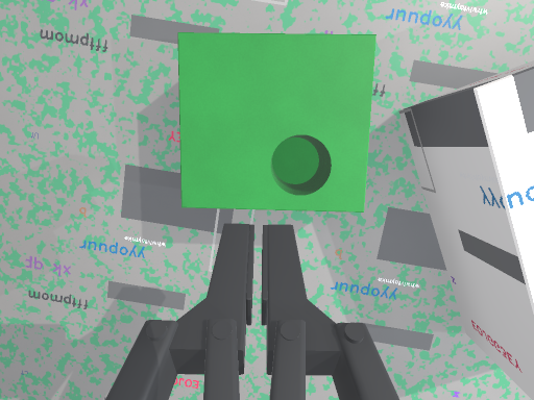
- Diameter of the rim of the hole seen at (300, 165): 3 centimeters
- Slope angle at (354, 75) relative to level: 0°
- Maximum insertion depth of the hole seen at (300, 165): 5 centimeters
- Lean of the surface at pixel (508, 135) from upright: 90°
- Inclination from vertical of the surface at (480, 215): 0°
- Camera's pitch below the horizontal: 81°
